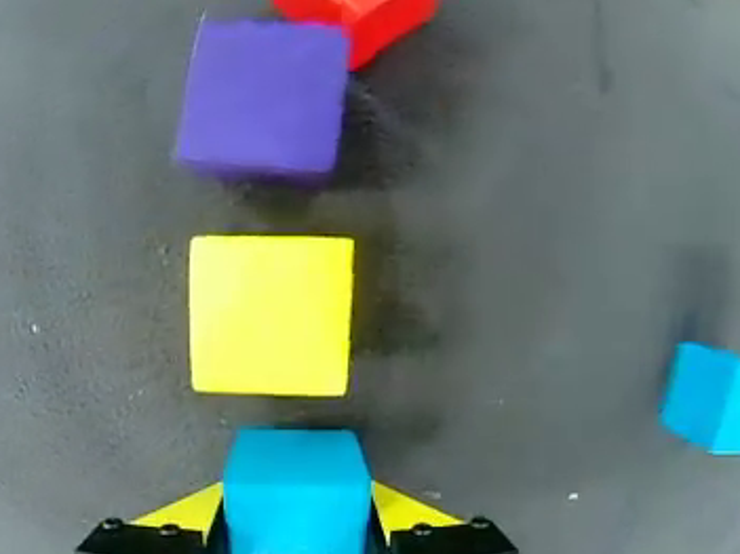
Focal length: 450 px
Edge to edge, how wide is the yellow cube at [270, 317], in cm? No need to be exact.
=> 3 centimetres
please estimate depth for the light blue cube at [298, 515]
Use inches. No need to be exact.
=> 3 inches
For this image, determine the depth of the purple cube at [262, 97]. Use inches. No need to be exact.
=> 3 inches
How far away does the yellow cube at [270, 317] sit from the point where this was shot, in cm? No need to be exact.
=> 8 centimetres
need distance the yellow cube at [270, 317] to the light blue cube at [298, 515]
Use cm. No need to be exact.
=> 4 centimetres
